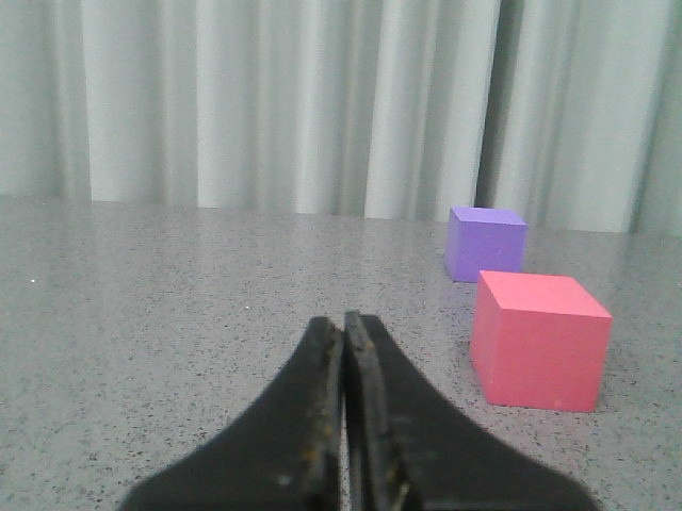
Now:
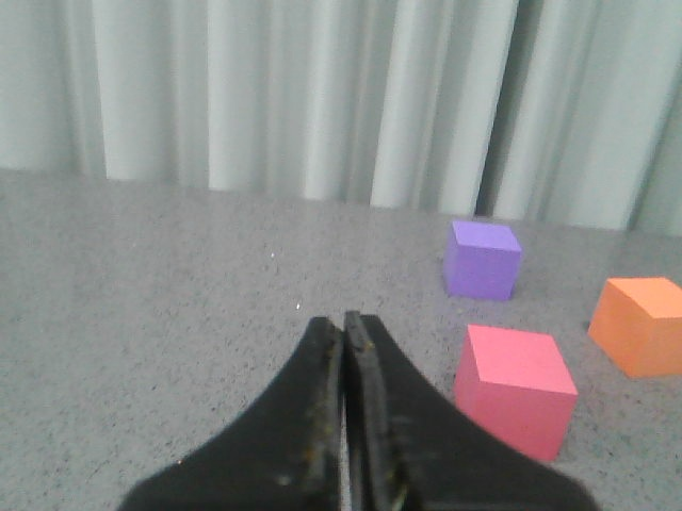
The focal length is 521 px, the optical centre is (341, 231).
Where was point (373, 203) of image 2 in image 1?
[367, 215]
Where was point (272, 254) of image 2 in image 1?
[263, 251]
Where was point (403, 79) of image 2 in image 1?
[391, 84]
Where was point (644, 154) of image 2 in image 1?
[638, 152]
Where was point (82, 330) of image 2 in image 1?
[53, 311]
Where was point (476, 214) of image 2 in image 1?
hidden
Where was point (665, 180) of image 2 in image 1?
[662, 182]
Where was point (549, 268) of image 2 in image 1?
[556, 259]
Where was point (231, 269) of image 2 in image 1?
[220, 263]
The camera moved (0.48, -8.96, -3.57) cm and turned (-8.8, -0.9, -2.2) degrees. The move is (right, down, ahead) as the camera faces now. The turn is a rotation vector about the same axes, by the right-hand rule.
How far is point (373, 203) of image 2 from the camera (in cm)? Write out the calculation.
Same point in image 1: (367, 215)
Lens distortion: small
With the camera's turn undone = (367, 215) rotated by (8.8, 0.9, 2.2) degrees = (378, 135)
Shift in y = 135 - 203 = -68 px
Pixels from centre = 135 - 231 = -96 px
Depth = (focal length * move down - pixels from centre * move ahead) / shift = (521 * (-8.96) - (-96) * (-3.57)) / (-68) = (-4668.16 - 342.72) / (-68) = -5010.88 / (-68) = 73.7 cm
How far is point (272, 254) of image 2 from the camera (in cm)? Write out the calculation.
Same point in image 1: (263, 251)
Lens distortion: small
With the camera's turn undone = (263, 251) rotated by (8.8, 0.9, 2.2) degrees = (272, 168)
Shift in y = 168 - 254 = -86 px
Pixels from centre = 168 - 231 = -63 px
Depth = (focal length * move down - pixels from centre * move ahead) / shift = (521 * (-8.96) - (-63) * (-3.57)) / (-86) = (-4668.16 - 224.91) / (-86) = -4893.07 / (-86) = 56.9 cm
